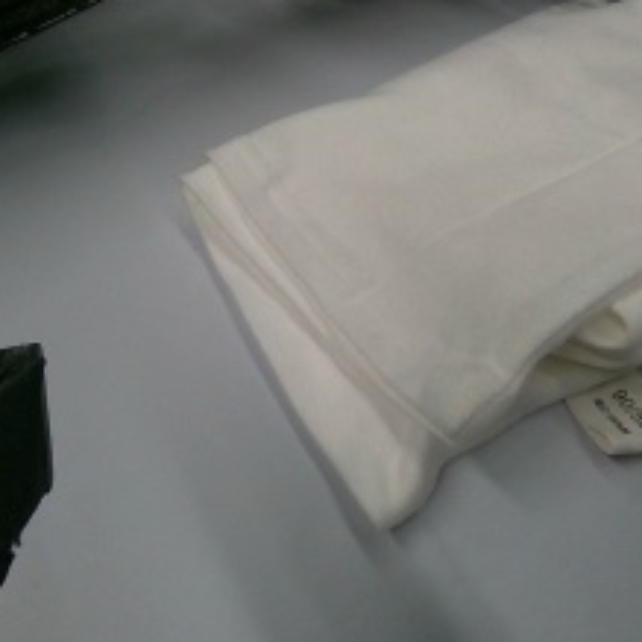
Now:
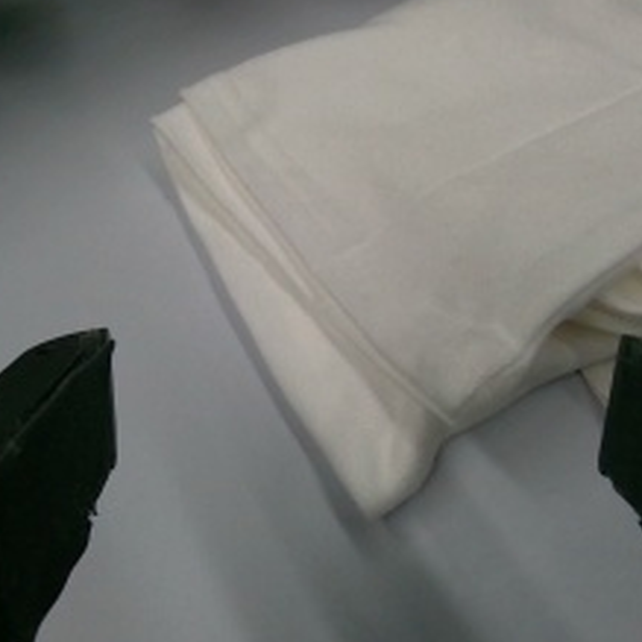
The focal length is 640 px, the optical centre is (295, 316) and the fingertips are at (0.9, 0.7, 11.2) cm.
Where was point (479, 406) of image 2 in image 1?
[475, 429]
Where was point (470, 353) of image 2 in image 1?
[466, 383]
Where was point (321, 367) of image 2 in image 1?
[336, 398]
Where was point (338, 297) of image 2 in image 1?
[351, 336]
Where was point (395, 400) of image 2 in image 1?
[402, 425]
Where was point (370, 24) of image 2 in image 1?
[376, 93]
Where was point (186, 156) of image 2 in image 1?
[213, 210]
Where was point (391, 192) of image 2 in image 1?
[396, 243]
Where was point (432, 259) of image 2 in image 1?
[433, 302]
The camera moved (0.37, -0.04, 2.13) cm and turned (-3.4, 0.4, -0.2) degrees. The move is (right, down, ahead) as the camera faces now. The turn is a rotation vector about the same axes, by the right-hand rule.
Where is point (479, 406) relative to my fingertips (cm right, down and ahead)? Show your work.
Same point in image 1: (475, 429)
Lens distortion: small
Corrected for the turn = (475, 429) rotated by (3.4, -0.4, 0.2) degrees = (468, 391)
Disparity in y = 391 − 406 = -15 px
Pixels from centre = 391 − 316 = 75 px
Depth = (focal length × move down − pixels from centre × move ahead) ÷ disparity = (640 × (-0.04) − 75 × 2.13) ÷ (-15) = (-25.6 − 159.75) ÷ (-15) = -185.35 ÷ (-15) = 12.4 cm
Right of the camera = (x − centre x) × depth ÷ focal length = (479 − 295) × 12.4 ÷ 640 = 3.6 cm
Down from the camera = (y − centre y) × depth ÷ focal length = (406 − 316) × 12.4 ÷ 640 = 1.7 cm
Offset = (right, down, depth) − fingertips = (3.6, 1.7, 12.4) − (0.9, 0.7, 11.2) = (2.7, 1.0, 1.2) cm
Between the fingers? maybe
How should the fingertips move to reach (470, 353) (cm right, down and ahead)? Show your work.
Same point in image 1: (466, 383)
Lens distortion: small, but the point shifts too little to triangulate reliably
Estimated depth ≈ 12.5 cm
Right of the camera = (x − centre x) × depth ÷ focal length = (470 − 295) × 12.5 ÷ 640 = 3.4 cm
Down from the camera = (y − centre y) × depth ÷ focal length = (353 − 316) × 12.5 ÷ 640 = 0.7 cm
Offset = (right, down, depth) − fingertips = (3.4, 0.7, 12.5) − (0.9, 0.7, 11.2) = (2.5, 0.0, 1.3) cm
Between the fingers? maybe
